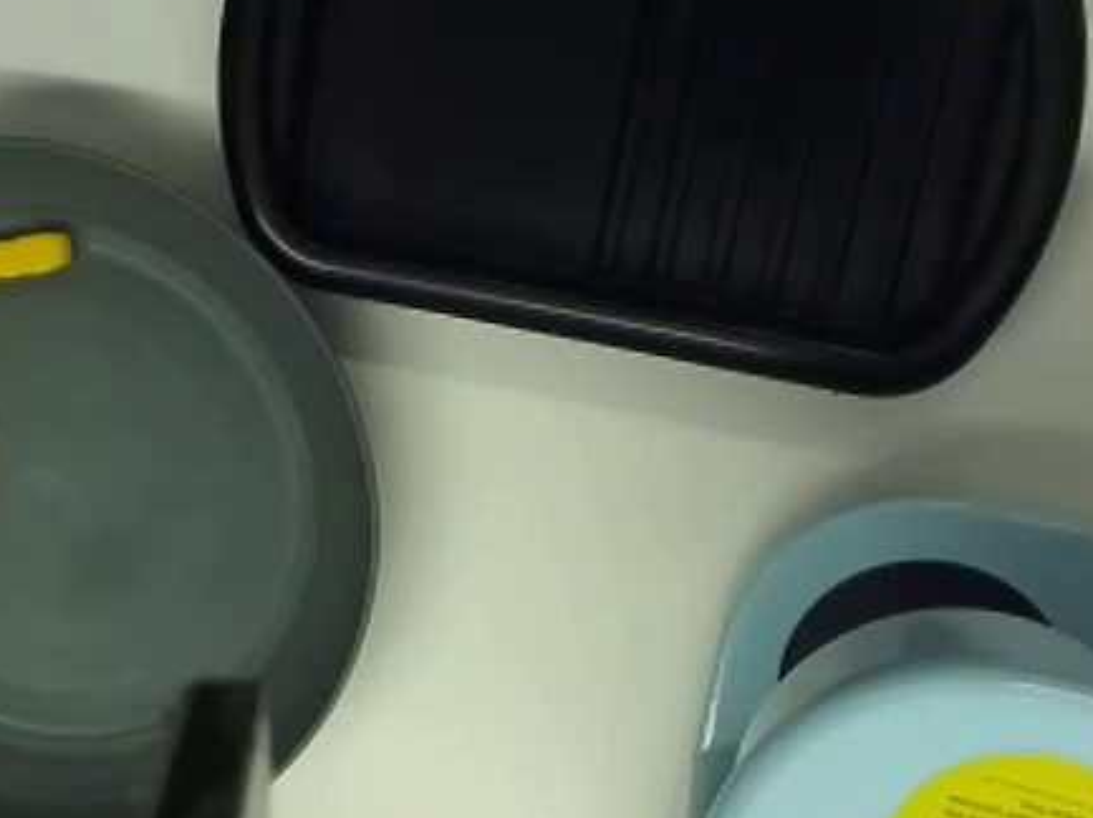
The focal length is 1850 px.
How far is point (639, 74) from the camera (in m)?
0.57
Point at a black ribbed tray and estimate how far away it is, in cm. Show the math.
Position in the image: (657, 69)
Edge pixels: (226, 27), (1074, 156)
Size in pixels = √((1074 - 226)² + (156 - 27)²) = 858 px
Physical size ≈ 26.0 cm
Depth = focal length · physical size / size in pixels = 1850 · 26.0 / 858 = 56.1 cm
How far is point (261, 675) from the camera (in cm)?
65.0
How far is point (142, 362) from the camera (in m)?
0.64
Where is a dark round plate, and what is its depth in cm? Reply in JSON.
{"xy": [142, 561], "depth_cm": 65.6}
